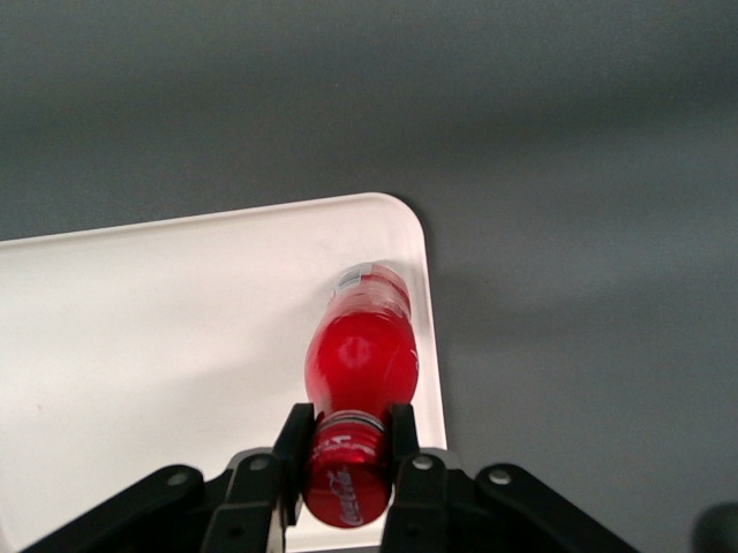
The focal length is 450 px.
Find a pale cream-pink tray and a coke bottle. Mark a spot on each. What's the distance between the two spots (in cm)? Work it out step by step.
Pale cream-pink tray: at (151, 334), depth ≈ 32.2 cm
Coke bottle: at (360, 347), depth ≈ 18.2 cm
Gap across the image ≈ 15.7 cm
Depth gap = 32.2 - 18.2 = 14.0 cm
Total distance = sqrt(gap across the image^2 + depth gap^2) = sqrt(15.7^2 + 14.0^2) = 21.0 cm
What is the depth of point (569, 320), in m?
0.316
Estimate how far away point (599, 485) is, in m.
0.338
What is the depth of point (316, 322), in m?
0.318
